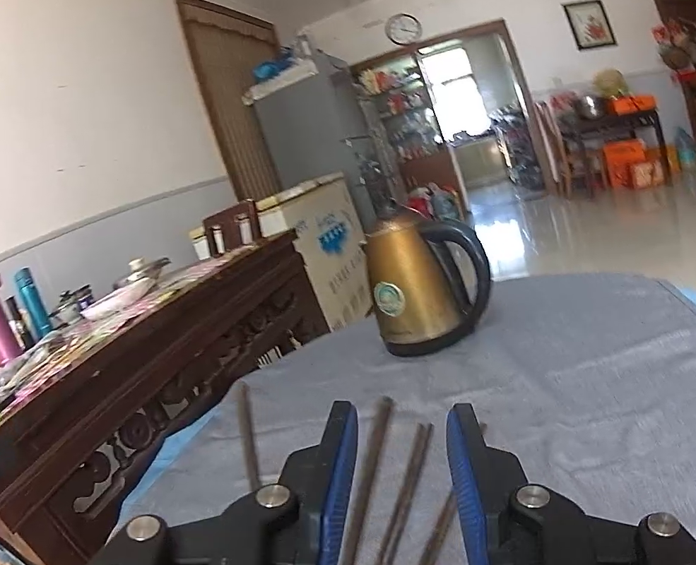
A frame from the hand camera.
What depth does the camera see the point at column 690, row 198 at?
Estimated at 2.614 m.
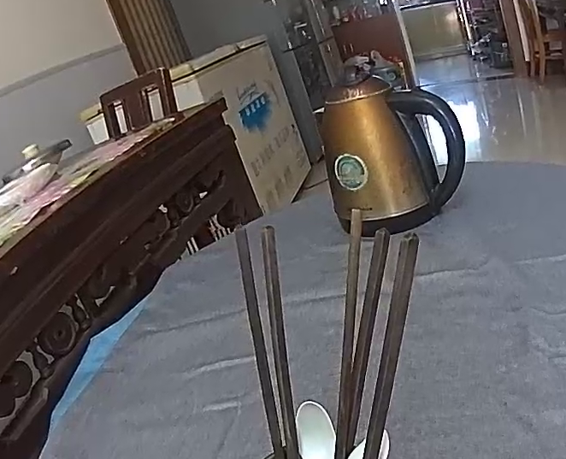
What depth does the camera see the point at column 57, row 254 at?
Estimated at 0.692 m.
